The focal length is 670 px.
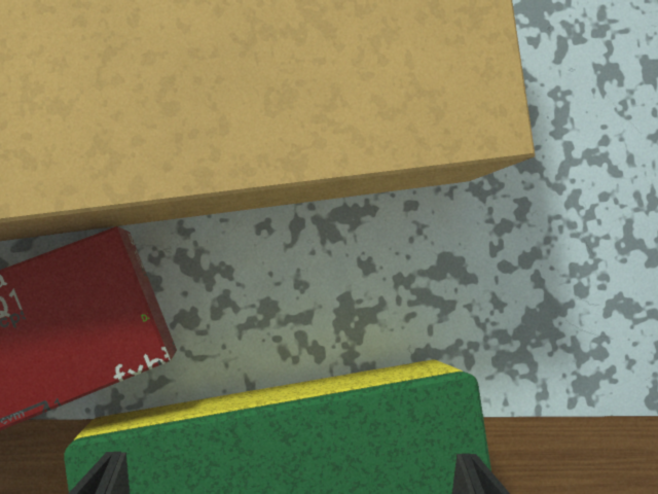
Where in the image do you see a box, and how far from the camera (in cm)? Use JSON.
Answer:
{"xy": [16, 346], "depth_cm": 16.0}

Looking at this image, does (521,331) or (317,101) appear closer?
(317,101)

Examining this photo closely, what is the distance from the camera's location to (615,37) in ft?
0.710

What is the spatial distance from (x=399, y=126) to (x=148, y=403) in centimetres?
10.5

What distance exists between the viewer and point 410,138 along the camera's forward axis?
15.7cm

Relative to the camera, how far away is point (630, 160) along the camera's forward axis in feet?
0.707

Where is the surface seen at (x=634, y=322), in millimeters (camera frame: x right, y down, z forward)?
(97, 24, 213)

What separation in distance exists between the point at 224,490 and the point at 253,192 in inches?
2.85

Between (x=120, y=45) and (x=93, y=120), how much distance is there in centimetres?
1.8

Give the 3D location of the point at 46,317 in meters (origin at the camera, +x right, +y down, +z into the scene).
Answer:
(-0.069, 0.017, 0.161)

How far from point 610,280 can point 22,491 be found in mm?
185

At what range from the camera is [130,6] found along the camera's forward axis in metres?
0.148

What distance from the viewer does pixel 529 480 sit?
0.675 feet

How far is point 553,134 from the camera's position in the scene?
212mm

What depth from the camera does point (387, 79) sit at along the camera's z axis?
15.6cm

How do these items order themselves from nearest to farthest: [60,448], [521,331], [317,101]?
[317,101]
[60,448]
[521,331]

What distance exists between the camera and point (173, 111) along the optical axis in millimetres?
148
